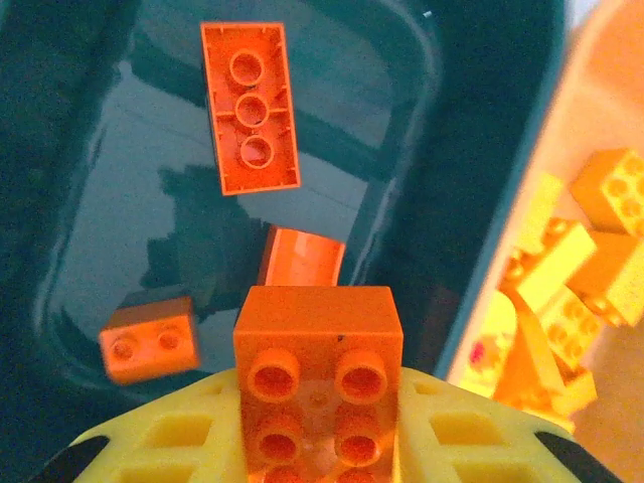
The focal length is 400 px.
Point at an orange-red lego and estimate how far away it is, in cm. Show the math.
Location: (245, 54)
Opposite edges: (241, 23), (260, 190)
Size in the image = √((260 - 241)² + (190 - 23)²) = 168 px
Physical size ≈ 6.3 cm
Distance = focal length · physical size / size in the image = 400 · 6.3 / 168 = 15.0 cm
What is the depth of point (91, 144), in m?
0.157
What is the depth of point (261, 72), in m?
0.151
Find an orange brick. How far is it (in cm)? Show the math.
Location: (318, 349)
Opposite edges: (239, 384), (397, 384)
Size in the image = 397 - 239 = 158 px
Physical size ≈ 3.1 cm
Distance = focal length · physical size / size in the image = 400 · 3.1 / 158 = 7.8 cm
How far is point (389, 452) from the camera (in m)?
0.079
